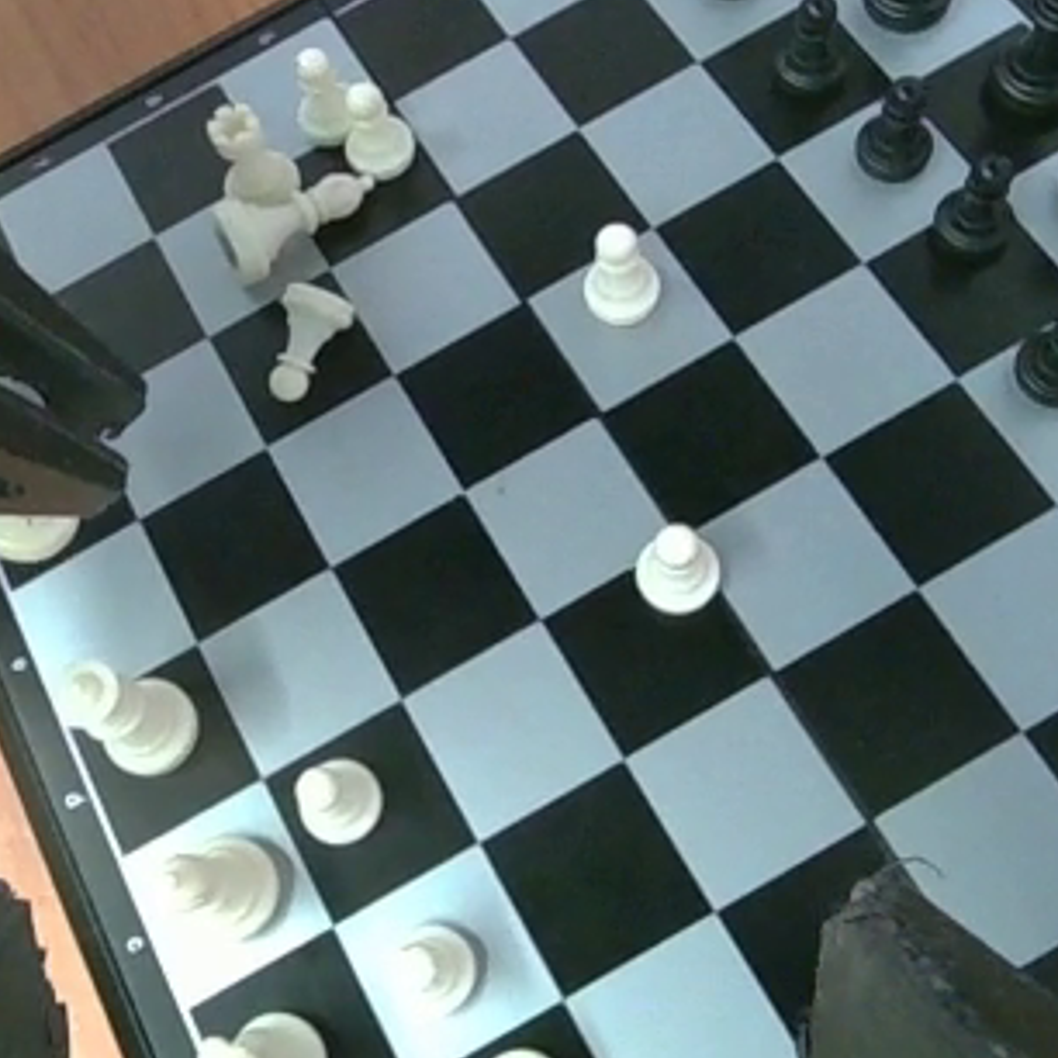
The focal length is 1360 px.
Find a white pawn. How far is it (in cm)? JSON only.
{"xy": [378, 146], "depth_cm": 30.6}
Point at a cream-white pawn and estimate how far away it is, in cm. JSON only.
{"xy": [140, 720], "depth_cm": 25.1}
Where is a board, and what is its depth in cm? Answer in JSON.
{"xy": [945, 675], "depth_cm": 25.0}
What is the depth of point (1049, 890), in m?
0.235
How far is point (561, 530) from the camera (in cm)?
27.4
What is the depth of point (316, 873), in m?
0.258
